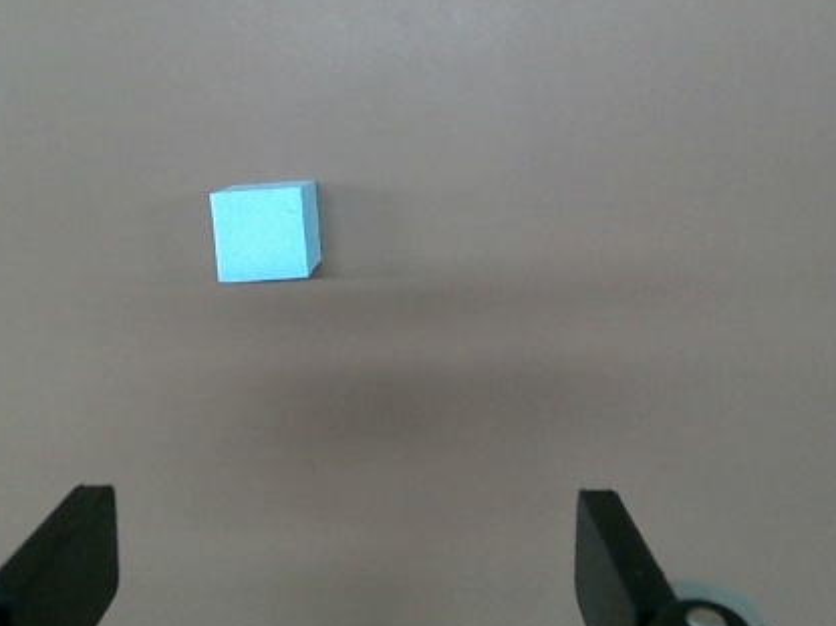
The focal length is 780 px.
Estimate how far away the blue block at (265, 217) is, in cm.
52.3
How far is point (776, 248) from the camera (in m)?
0.562
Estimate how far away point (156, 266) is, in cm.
58.4
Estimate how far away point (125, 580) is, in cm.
62.5
